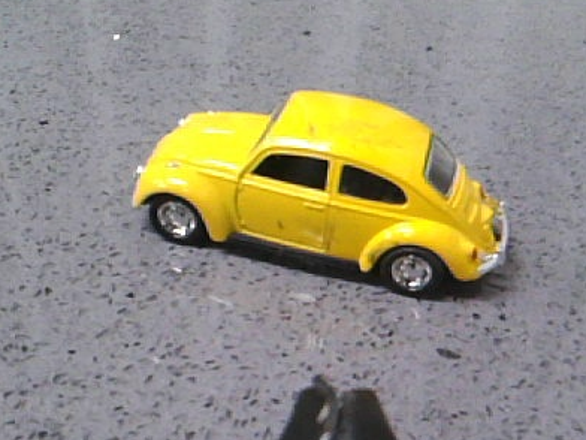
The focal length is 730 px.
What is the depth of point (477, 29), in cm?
38.4
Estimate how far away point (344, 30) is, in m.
0.364
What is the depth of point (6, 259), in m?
0.203
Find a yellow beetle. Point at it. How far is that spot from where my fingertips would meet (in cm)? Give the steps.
Where the fingertips would meet: at (341, 439), depth: about 11.7 cm
Yellow beetle: at (343, 177), depth: about 19.6 cm
Ahead = object depth - fingertip depth = 19.6 - 11.7 = 7.9 cm
Right of the fingertips: about 0.1 cm
Down from the fingertips: about -4.9 cm
Total distance = sqrt(ahead^2 + right^2 + down^2) = sqrt(7.9^2 + 0.1^2 + (-4.9)^2) = 9.3 cm
